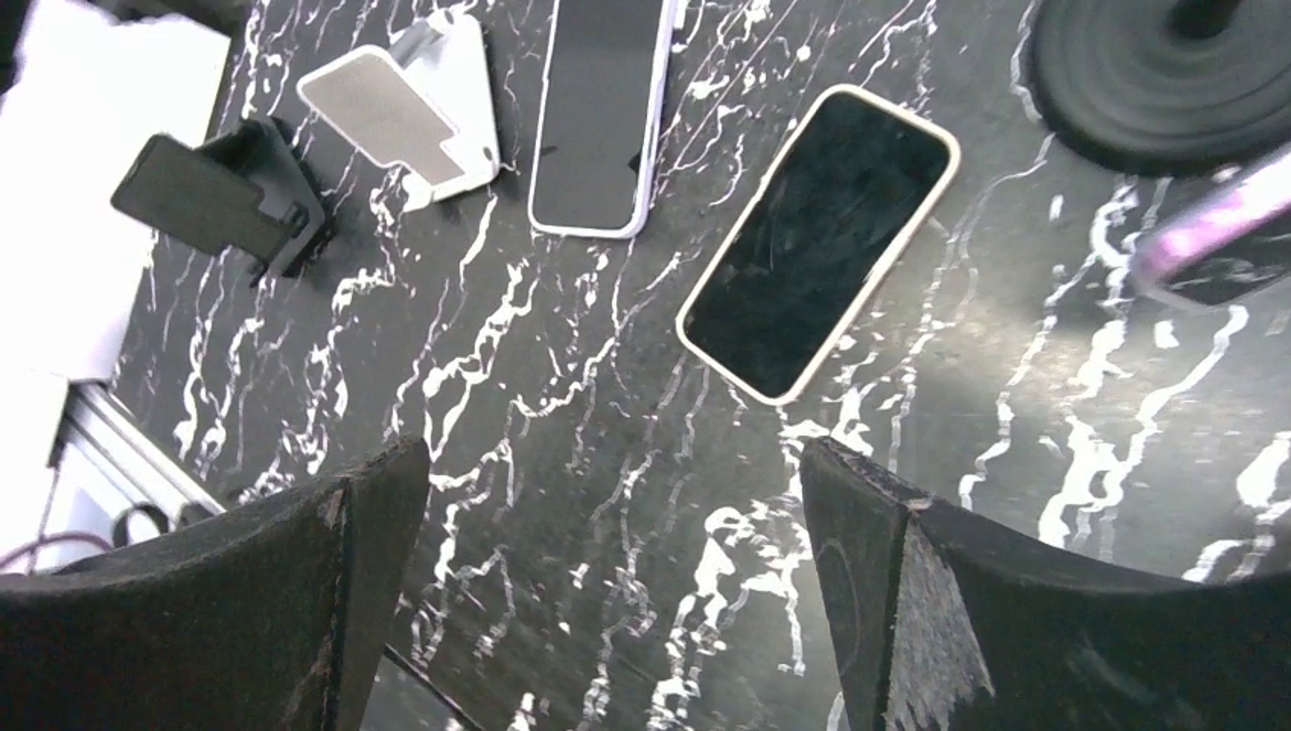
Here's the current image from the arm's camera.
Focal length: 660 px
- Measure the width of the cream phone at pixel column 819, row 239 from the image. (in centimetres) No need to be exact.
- approximately 8 centimetres
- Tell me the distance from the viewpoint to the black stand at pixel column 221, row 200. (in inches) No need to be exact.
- approximately 17 inches
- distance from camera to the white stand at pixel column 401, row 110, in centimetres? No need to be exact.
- approximately 37 centimetres
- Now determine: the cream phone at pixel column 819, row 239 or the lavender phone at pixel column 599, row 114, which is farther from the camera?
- the lavender phone
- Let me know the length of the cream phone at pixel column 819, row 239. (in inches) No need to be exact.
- approximately 6 inches
